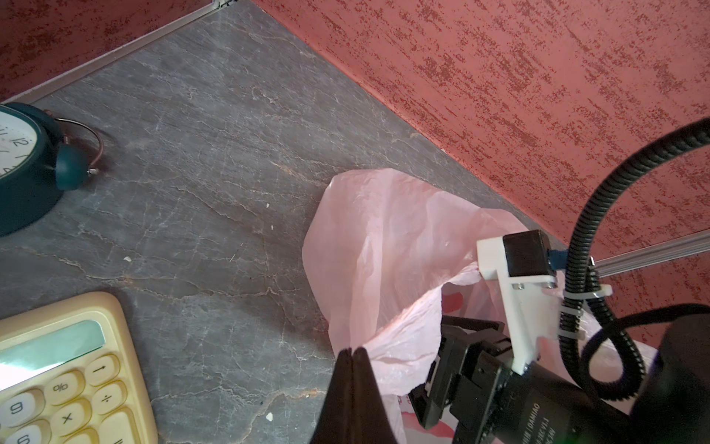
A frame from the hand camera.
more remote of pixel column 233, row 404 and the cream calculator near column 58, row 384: Pixel column 233, row 404.
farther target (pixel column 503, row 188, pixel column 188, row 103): Pixel column 503, row 188.
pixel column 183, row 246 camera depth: 25.6 cm.
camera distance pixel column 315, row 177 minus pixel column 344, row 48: -14.9 cm.
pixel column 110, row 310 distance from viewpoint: 19.2 cm.
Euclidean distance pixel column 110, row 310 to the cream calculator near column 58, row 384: 4.7 cm.
